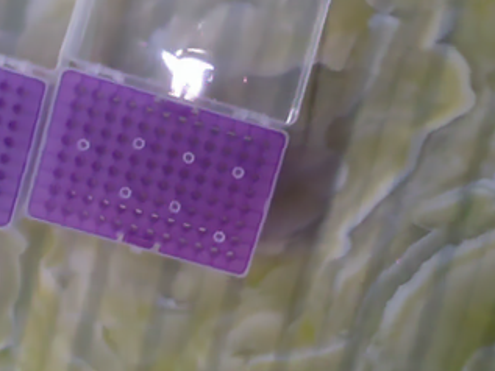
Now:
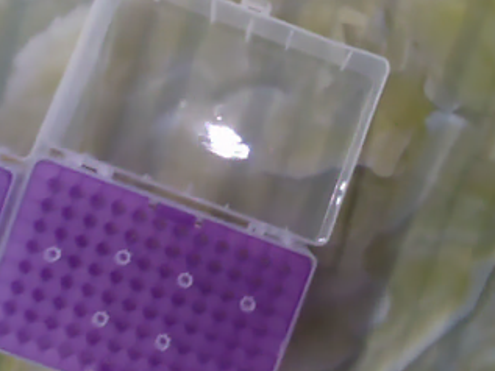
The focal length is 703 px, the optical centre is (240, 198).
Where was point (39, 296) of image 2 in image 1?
[76, 179]
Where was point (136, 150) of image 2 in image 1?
[137, 62]
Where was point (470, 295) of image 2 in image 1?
[410, 159]
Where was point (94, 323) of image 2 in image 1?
[121, 196]
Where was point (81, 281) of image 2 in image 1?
[108, 164]
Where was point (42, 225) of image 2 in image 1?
[73, 122]
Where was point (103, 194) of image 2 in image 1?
[119, 95]
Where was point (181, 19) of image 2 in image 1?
out of view
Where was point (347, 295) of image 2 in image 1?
[314, 167]
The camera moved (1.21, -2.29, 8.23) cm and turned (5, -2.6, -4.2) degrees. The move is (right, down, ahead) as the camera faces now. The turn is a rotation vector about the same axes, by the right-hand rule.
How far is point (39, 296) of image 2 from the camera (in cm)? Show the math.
Same point in image 1: (76, 179)
Lens distortion: small
Without the rotation = (76, 179) rotated by (-5, 2.6, 4.2) degrees = (109, 230)
Shift in x = 109 - 39 = 70 px
Pixels from centre = 109 - 240 = -131 px
Depth = (focal length * move right - pixels from centre * move ahead) / shift = (703 * 1.21 - (-131) * 8.23) / 70 = (850.63 - (-1078.13)) / 70 = 1928.76 / 70 = 27.6 cm
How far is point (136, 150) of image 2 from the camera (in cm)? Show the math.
Same point in image 1: (137, 62)
Lens distortion: small
Without the rotation = (137, 62) rotated by (-5, 2.6, 4.2) degrees = (178, 119)
Shift in x = 178 - 136 = 42 px
Pixels from centre = 178 - 240 = -62 px
Depth = (focal length * move right - pixels from centre * move ahead) / shift = (703 * 1.21 - (-62) * 8.23) / 42 = (850.63 - (-510.26)) / 42 = 1360.89 / 42 = 32.4 cm
